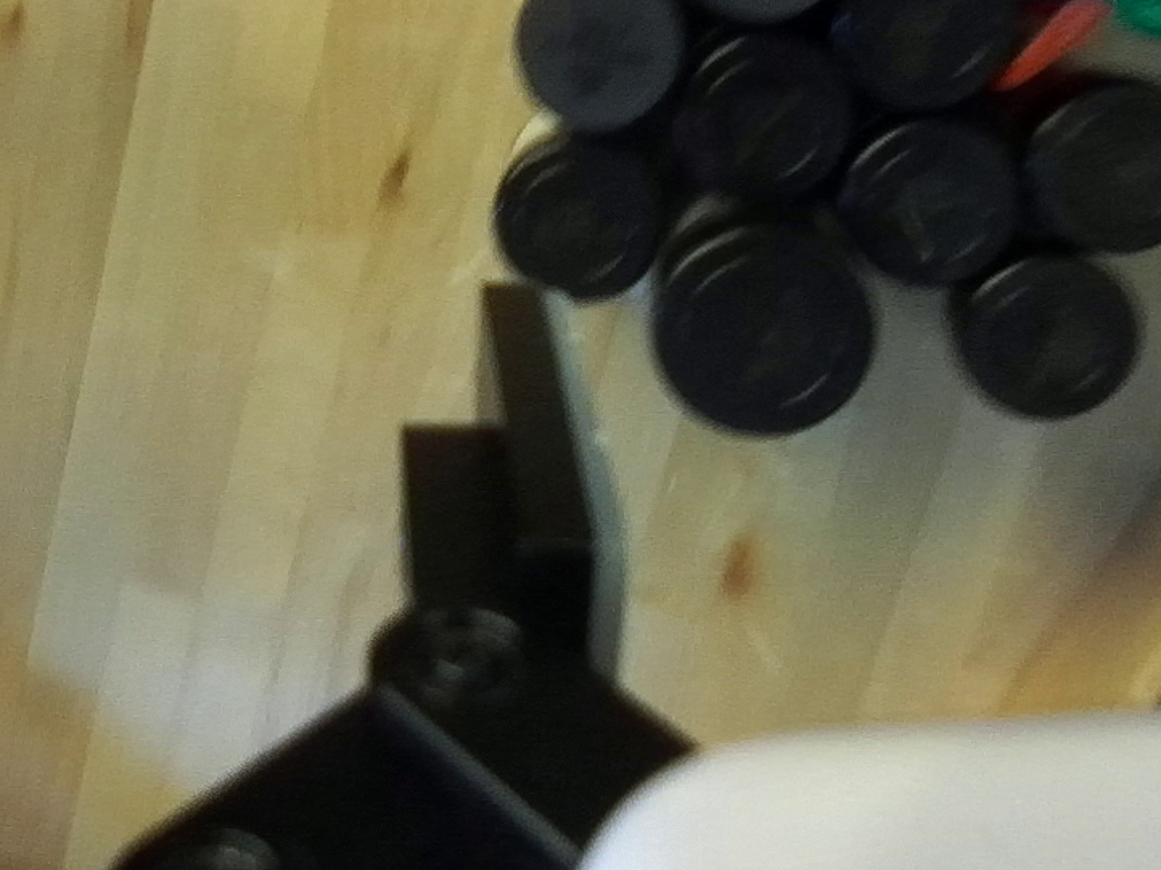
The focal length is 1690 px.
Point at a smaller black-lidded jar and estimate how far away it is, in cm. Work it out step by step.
Pixel: (1046, 335)
Edges: (965, 376), (1132, 299)
Size in the image = sqrt((1132 - 965)^2 + (376 - 299)^2) = 184 px
True size ≈ 4.4 cm
Distance = focal length * true size / size in the image = 1690 * 4.4 / 184 = 40.4 cm
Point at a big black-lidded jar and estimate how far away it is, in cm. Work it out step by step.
Pixel: (764, 322)
Edges: (650, 327), (877, 327)
Size in the image = 877 - 650 = 227 px
True size ≈ 5.5 cm
Distance = focal length * true size / size in the image = 1690 * 5.5 / 227 = 40.9 cm
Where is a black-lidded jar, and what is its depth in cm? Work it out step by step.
Pixel: (769, 121)
Edges: (683, 95), (852, 141)
Size in the image = sqrt((852 - 683)^2 + (141 - 95)^2) = 175 px
True size ≈ 4.4 cm
Distance = focal length * true size / size in the image = 1690 * 4.4 / 175 = 42.5 cm
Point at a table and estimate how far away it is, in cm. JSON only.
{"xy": [137, 288], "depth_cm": 56.9}
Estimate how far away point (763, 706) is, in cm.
57.4
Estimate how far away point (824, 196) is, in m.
0.438
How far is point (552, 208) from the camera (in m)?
0.433
